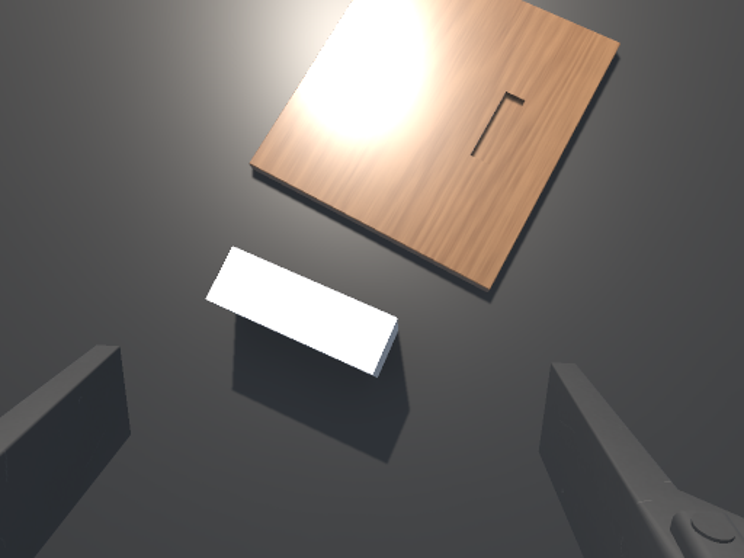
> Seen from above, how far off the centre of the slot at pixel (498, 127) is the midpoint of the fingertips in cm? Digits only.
18.0
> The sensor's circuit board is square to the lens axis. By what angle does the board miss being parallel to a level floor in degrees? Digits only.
12
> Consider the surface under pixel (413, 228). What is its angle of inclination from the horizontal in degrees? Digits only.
0
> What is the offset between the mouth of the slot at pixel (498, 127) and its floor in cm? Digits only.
0.4
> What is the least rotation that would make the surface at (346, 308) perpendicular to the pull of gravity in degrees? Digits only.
0
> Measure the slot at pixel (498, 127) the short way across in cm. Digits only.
1.3
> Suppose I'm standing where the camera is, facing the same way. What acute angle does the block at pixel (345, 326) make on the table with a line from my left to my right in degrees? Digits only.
24
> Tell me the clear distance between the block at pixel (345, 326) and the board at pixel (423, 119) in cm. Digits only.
4.5
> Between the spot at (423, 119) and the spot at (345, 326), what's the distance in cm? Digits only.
14.8
